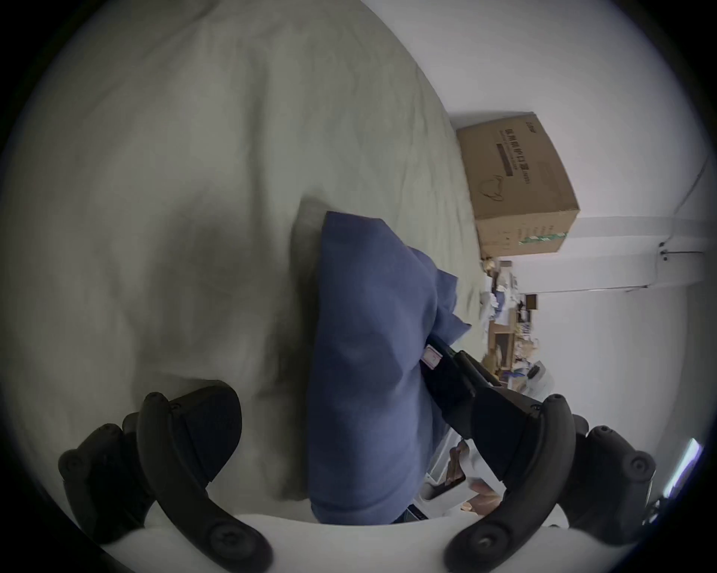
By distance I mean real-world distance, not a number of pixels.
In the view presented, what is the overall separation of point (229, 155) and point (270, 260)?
0.054 metres

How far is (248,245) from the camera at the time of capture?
0.083m

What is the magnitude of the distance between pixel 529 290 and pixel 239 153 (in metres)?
3.348

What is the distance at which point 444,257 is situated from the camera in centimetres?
31.8

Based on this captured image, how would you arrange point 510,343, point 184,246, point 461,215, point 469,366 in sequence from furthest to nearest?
point 510,343 > point 461,215 > point 469,366 > point 184,246

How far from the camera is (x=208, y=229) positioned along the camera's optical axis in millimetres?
68

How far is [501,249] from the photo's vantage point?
1.025 m

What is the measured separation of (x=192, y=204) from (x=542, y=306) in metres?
3.477

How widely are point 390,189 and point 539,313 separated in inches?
130.73

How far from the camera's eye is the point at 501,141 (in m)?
0.720

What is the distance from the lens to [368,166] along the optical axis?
0.159 meters

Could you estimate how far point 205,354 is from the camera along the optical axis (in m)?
0.066

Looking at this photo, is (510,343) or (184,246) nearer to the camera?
(184,246)

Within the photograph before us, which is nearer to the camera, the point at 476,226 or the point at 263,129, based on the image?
the point at 263,129

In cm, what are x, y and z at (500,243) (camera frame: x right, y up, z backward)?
(75.0, 23.2, -95.1)

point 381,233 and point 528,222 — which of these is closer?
point 381,233

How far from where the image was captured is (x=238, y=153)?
0.075 metres

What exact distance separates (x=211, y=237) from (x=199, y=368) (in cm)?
5.1

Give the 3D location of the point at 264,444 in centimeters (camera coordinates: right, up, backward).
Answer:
(-4.6, -7.7, -7.9)

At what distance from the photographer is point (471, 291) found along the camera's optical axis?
552mm

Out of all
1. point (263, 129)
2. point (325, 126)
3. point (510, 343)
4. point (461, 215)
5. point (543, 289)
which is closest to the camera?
point (263, 129)

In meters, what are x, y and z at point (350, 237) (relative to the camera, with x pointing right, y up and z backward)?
(-0.004, 0.022, -0.090)

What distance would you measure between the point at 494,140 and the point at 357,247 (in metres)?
1.182
